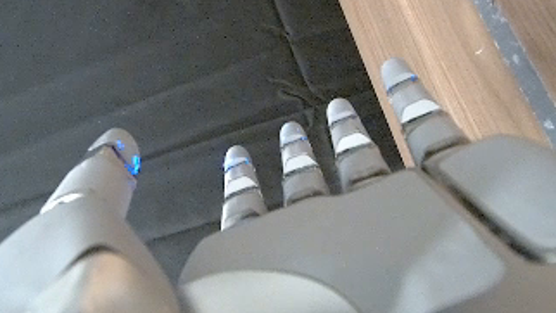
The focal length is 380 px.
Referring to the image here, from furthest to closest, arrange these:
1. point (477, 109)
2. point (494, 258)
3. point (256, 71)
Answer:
point (256, 71)
point (477, 109)
point (494, 258)

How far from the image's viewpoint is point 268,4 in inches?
23.33

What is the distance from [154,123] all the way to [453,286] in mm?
542

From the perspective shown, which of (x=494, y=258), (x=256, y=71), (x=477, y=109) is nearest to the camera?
(x=494, y=258)

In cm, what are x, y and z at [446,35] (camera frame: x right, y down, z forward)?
(12.6, -8.6, 29.7)

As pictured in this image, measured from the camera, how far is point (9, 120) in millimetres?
569

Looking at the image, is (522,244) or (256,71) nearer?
(522,244)

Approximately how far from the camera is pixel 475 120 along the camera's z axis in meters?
0.298

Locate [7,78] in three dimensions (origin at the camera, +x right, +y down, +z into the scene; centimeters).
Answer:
(-45.0, -11.8, 59.0)

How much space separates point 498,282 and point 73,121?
61.4cm

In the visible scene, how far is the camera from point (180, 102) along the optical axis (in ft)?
1.838

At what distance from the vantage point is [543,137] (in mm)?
235

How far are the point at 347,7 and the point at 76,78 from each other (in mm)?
429

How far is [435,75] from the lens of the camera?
0.333 metres

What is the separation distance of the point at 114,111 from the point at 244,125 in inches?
7.91

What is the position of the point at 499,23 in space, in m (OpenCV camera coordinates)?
(0.131, -0.074, 0.234)

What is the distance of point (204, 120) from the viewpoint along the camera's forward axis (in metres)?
0.552

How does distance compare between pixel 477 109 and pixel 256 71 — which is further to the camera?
pixel 256 71

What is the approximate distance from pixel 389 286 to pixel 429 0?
0.962 ft

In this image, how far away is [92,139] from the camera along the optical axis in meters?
0.553

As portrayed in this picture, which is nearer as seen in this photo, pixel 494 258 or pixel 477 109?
pixel 494 258

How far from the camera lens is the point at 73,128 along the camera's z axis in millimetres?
558

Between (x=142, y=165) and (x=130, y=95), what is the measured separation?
10.5 centimetres
